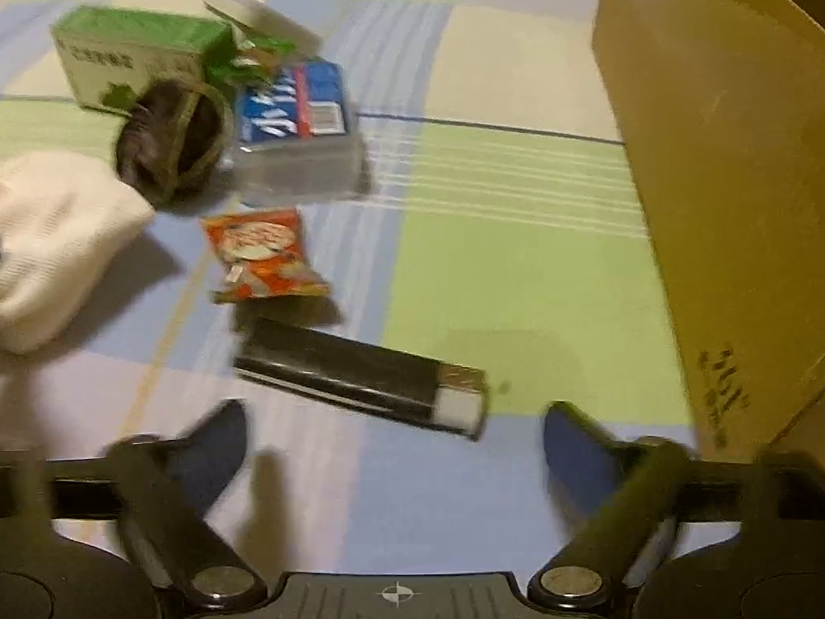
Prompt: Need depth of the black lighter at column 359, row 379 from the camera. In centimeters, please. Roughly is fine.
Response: 18 cm

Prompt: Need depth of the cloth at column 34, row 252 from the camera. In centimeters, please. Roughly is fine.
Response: 18 cm

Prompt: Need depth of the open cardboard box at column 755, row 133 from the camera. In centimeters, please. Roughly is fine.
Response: 15 cm

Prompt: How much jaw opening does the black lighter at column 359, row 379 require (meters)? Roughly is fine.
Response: 0.02 m

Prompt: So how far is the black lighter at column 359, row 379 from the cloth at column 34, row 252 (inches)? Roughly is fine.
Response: 5 in

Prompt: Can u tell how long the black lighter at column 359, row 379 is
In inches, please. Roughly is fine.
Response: 3 in

